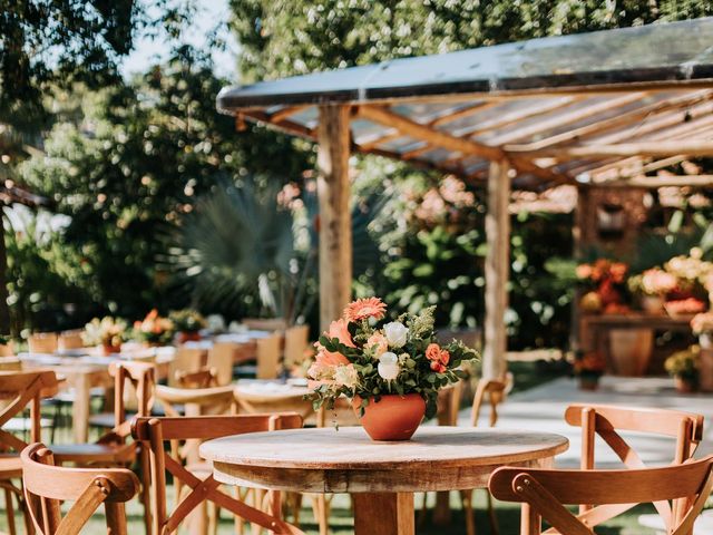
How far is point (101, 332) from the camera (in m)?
7.855
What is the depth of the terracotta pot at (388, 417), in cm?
354.5
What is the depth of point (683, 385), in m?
11.336
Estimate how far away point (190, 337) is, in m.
9.359
